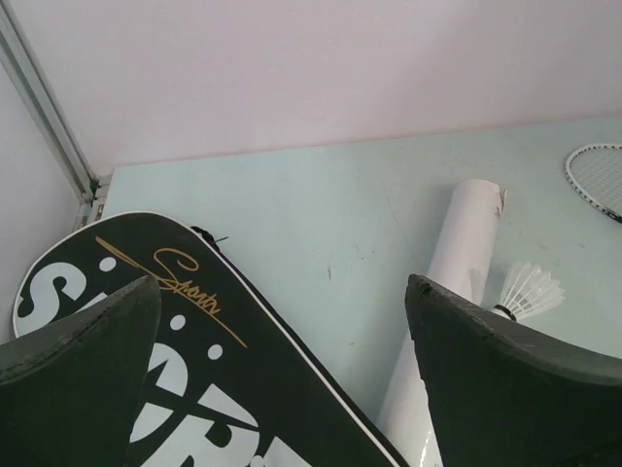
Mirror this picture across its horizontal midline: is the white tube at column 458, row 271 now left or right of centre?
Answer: Right.
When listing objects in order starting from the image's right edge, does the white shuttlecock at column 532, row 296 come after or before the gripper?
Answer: Before.
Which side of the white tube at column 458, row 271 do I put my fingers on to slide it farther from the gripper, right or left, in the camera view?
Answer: Left.
